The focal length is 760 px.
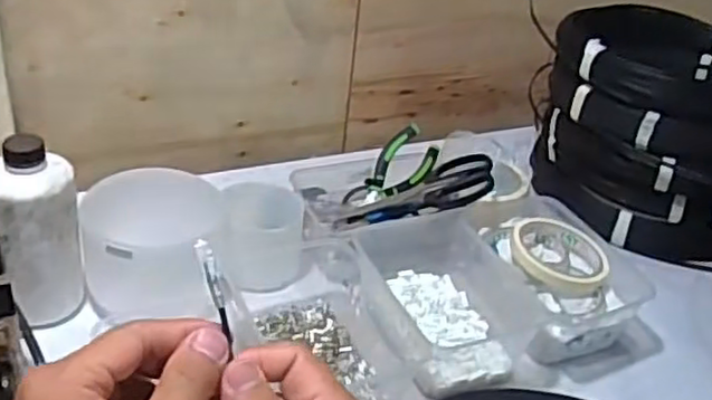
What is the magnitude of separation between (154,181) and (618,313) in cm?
43.2

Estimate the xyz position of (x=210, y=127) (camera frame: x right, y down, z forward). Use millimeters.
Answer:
(-195, -97, 1021)

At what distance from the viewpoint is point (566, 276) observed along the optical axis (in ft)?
2.27

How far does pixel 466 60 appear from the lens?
3.732ft

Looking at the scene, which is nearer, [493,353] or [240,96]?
[493,353]

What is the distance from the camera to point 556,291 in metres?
0.69

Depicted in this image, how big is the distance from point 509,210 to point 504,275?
11.8 centimetres

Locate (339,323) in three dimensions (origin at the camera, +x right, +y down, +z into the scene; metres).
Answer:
(-0.016, 0.116, 0.718)

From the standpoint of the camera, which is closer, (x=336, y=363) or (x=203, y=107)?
(x=336, y=363)

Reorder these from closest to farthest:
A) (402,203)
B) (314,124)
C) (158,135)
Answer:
(402,203), (158,135), (314,124)

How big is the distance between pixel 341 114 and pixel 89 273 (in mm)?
516

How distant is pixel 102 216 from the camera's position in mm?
666

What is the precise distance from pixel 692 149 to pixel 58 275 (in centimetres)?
76.8

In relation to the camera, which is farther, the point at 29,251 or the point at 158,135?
the point at 158,135

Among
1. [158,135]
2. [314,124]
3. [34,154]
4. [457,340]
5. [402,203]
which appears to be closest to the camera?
[34,154]

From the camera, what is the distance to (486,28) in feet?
3.67

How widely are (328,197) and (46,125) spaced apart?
36.5 cm

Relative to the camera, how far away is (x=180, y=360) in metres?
0.33

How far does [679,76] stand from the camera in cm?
97.2

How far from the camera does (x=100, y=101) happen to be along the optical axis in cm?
93.2

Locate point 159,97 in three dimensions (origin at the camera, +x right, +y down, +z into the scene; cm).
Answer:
(-25.0, -13.0, 96.6)

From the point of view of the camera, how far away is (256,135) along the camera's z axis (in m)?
1.06

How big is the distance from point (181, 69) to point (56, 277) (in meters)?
0.40
